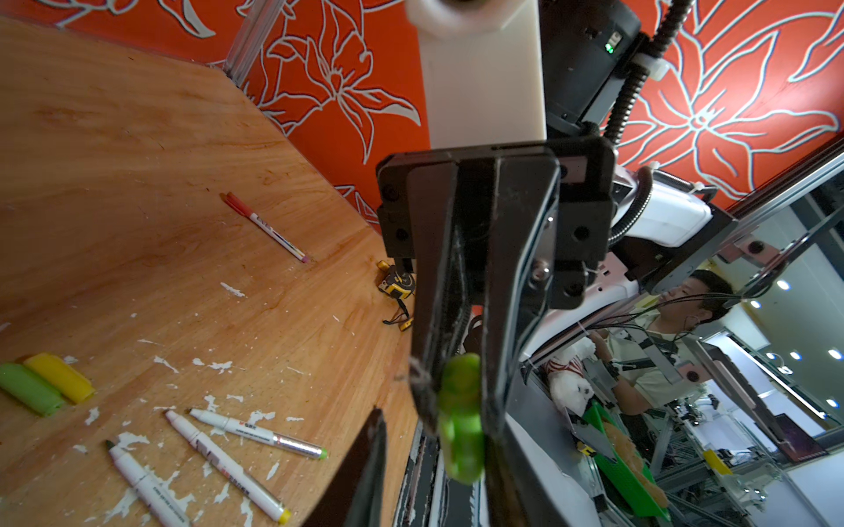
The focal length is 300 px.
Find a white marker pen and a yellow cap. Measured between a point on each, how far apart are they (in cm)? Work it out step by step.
White marker pen: at (265, 436), depth ≈ 27.6 cm
Yellow cap: at (77, 387), depth ≈ 21.1 cm
Difference across the image ≈ 12.0 cm
Depth difference = 27.6 − 21.1 = 6.5 cm
Distance = √(difference across the image² + depth difference²) = √(12.0² + 6.5²) = 13.6 cm
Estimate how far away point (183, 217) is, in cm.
36.3
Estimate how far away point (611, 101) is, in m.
0.178
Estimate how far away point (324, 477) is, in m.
0.298
